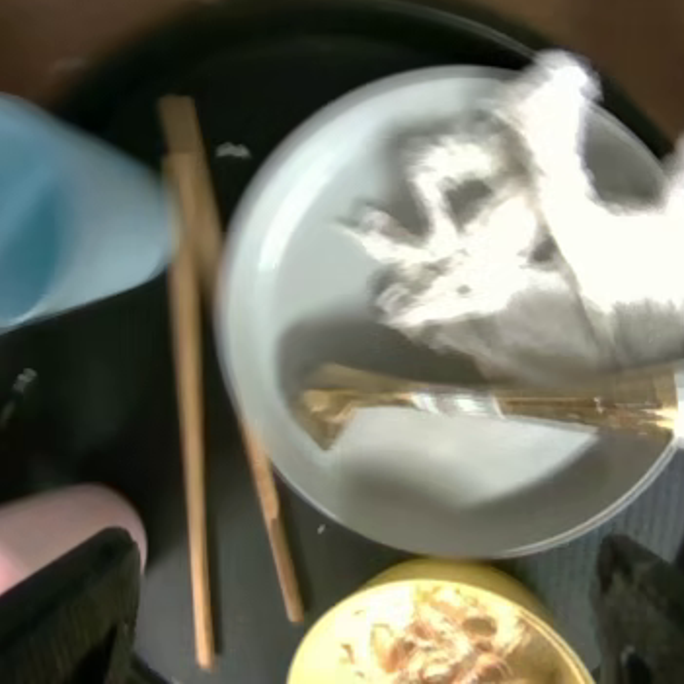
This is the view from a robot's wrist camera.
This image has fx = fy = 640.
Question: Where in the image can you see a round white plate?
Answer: (326,275)

